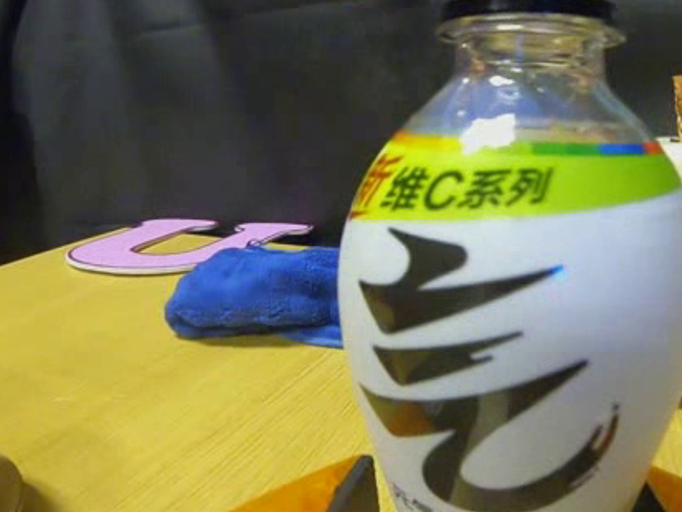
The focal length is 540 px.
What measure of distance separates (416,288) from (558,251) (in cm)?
2.1

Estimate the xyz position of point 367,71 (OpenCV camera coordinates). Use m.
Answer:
(0.021, -0.249, 0.608)

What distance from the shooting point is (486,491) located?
0.257ft

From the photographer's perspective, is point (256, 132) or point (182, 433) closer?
point (182, 433)

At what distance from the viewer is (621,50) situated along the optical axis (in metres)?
0.45

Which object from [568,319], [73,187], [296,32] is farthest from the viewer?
[73,187]

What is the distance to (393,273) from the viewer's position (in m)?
0.08

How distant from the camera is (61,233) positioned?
115.1 cm

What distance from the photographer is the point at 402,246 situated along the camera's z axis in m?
0.07

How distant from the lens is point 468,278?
0.228ft

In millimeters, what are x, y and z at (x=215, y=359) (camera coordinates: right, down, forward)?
(-101, 88, 399)

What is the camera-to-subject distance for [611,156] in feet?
0.23

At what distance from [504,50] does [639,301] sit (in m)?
0.05

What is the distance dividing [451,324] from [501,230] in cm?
1.6

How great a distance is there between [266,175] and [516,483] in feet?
2.33

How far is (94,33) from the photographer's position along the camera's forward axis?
928 millimetres

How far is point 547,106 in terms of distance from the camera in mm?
74

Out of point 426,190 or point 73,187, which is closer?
point 426,190

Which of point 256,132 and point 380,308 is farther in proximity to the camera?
point 256,132

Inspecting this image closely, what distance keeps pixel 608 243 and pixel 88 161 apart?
3.761 feet

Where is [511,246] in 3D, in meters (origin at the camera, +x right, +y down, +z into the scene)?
(0.022, -0.001, 0.067)

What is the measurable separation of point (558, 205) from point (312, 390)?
0.30 meters

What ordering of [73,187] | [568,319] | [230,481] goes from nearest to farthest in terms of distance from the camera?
[568,319] → [230,481] → [73,187]
